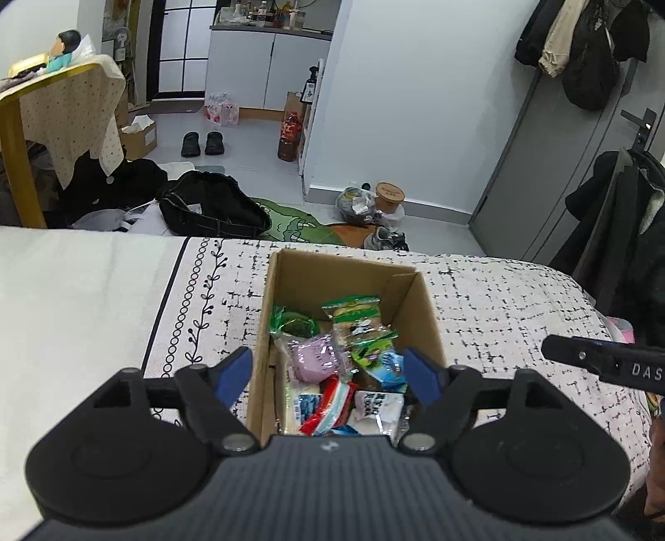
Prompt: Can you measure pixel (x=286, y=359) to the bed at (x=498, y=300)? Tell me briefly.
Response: Straight-line distance, pixel (x=286, y=359) to the bed at (x=498, y=300): 37.0 cm.

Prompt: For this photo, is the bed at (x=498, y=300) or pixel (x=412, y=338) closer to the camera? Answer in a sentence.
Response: Comparing the bed at (x=498, y=300) with pixel (x=412, y=338), the nearer to the camera is pixel (x=412, y=338).

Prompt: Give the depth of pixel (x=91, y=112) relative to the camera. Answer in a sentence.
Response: Pixel (x=91, y=112) is at a depth of 56.9 cm.

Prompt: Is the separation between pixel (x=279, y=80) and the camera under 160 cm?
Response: no

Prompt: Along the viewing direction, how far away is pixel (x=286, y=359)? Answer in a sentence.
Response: Relative to the camera, pixel (x=286, y=359) sits at a depth of 26.3 cm.

